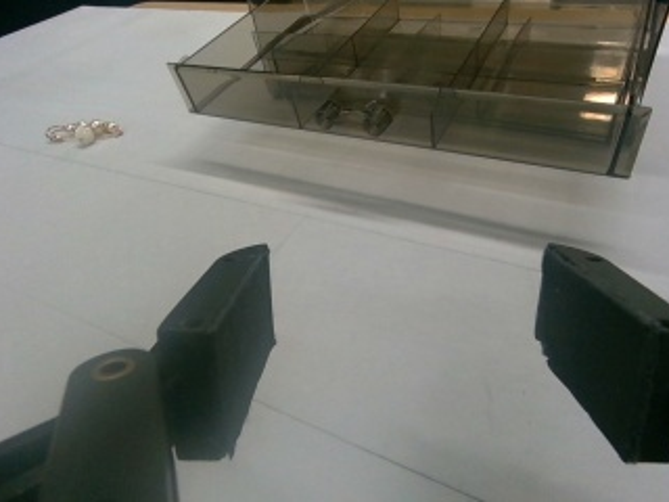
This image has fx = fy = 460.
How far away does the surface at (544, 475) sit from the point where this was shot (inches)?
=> 4.9 inches
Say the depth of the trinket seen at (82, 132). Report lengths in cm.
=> 32.4 centimetres
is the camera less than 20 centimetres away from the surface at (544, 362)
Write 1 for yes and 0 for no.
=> 1
